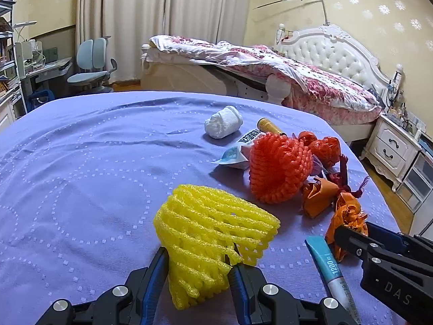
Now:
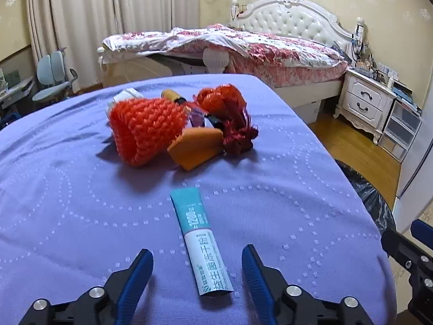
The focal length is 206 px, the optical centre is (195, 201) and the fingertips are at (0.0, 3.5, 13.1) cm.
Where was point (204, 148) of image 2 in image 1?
[324, 199]
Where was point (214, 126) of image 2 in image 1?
[327, 177]
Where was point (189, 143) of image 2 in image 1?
[322, 194]
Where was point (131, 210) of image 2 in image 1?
[273, 251]
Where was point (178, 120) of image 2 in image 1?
[310, 167]
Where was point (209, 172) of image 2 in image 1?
[327, 223]
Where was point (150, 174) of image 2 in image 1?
[280, 214]
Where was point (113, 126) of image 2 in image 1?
[259, 157]
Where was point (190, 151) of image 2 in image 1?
[317, 200]
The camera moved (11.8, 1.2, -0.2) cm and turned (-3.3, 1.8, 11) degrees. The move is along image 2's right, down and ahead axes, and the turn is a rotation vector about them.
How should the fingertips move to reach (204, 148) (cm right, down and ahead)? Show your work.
Same point in image 1: (324, 199)
Lens distortion: too large to triangulate
Estimated depth: about 18.9 cm
Right of the camera = (x - centre x) * depth / focal length = (204 - 195) * 18.9 / 206 = 0.8 cm
Down from the camera = (y - centre y) * depth / focal length = (148 - 201) * 18.9 / 206 = -4.9 cm
Offset = (right, down, depth) - fingertips = (0.8, -4.9, 18.9) - (0.0, 3.5, 13.1) = (0.8, -8.4, 5.8) cm
If I closed now, would that point be between the fingertips? no
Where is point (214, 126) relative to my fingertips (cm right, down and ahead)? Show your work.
Same point in image 1: (327, 177)
Lens distortion: too large to triangulate
Estimated depth: about 21.3 cm
Right of the camera: about 2.1 cm
Down from the camera: about -8.2 cm
Offset = (right, down, depth) - fingertips = (2.1, -8.2, 21.3) - (0.0, 3.5, 13.1) = (2.1, -11.7, 8.2) cm
If I closed now, would that point be between the fingertips? no
